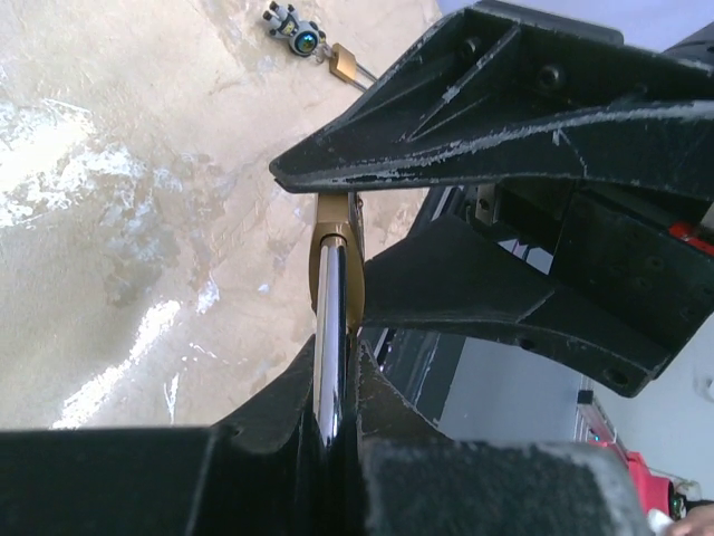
distance between the surface at [395, 340] and the surface at [502, 453] (cm): 41.9
camera range to the surface at [276, 303] (cm): 34.7
farther item, the surface at [450, 26] vs the surface at [627, 49]: surface at [450, 26]
distance camera to the surface at [586, 173] (cm): 10.3
nearer item, the surface at [683, 432] vs the surface at [502, 453]: surface at [502, 453]
depth of the surface at [395, 340] (cm): 44.8
